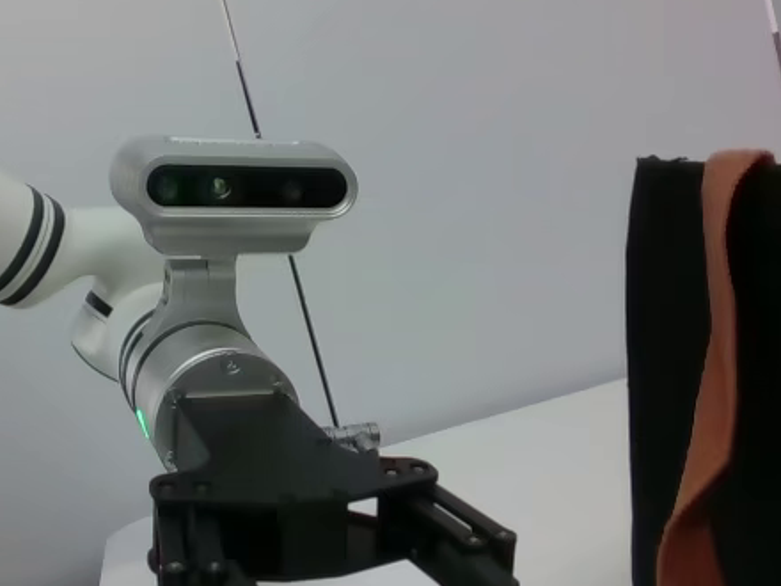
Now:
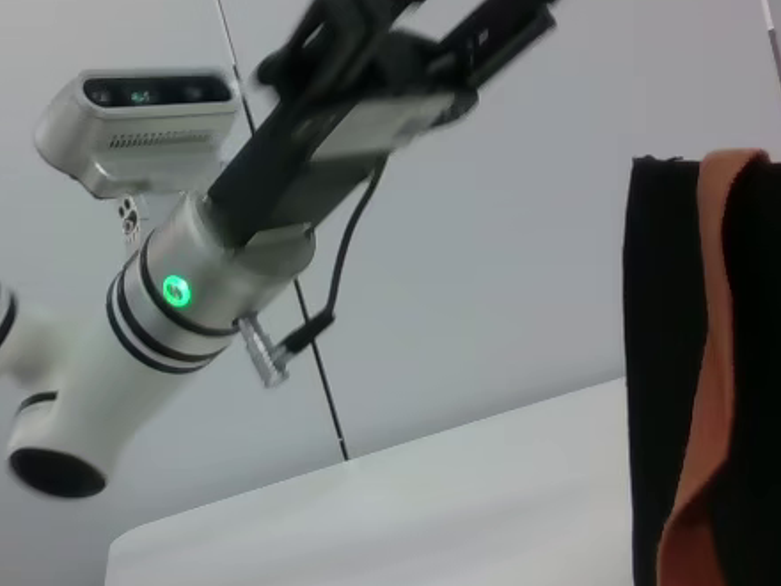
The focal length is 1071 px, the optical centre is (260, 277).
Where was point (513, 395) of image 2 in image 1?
[512, 394]
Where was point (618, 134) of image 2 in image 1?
[621, 134]
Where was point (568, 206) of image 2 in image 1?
[570, 206]
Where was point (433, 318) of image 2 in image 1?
[434, 316]
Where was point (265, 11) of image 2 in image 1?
[269, 6]
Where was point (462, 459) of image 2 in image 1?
[460, 457]
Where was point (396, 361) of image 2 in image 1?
[396, 358]
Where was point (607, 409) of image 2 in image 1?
[608, 410]
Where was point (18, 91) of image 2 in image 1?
[21, 83]
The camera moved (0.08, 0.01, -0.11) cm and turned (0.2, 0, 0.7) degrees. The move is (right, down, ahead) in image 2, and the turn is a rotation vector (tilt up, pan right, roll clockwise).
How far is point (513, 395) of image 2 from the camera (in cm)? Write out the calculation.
In image 1: (512, 394)
Lens distortion: small
Without the rotation = (512, 394) rotated by (-0.2, 0, -0.7) degrees = (514, 395)
Parallax in x = 514 - 513 = 1 px, too small to triangulate
Depth ≈ 86.3 cm
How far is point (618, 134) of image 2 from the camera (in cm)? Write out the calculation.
In image 1: (621, 134)
Lens distortion: small
Without the rotation = (621, 134) rotated by (-0.2, 0, -0.7) degrees = (619, 133)
Parallax in x = 619 - 618 = 1 px, too small to triangulate
Depth ≈ 85.0 cm
